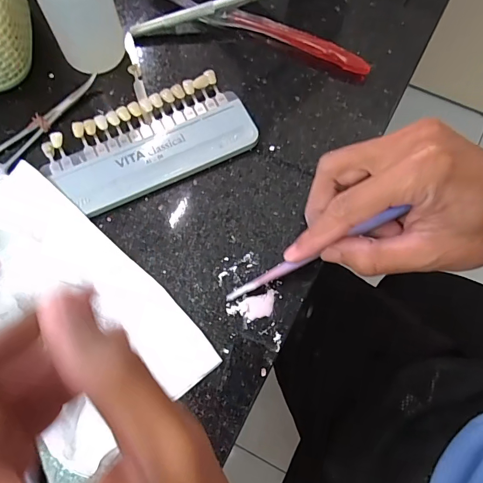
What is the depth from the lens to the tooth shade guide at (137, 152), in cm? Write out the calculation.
Edge pixels: (53, 182), (242, 102)
True span parallel to the image plane ≈ 14.4 cm
Span in pixels = √((242 − 53)² + (182 − 102)²) = 205 px
Focal length ≈ 380 px
Distance from the camera = focal length × true span ÷ span in pixels = 380 × 14.4 ÷ 205 = 26.7 cm
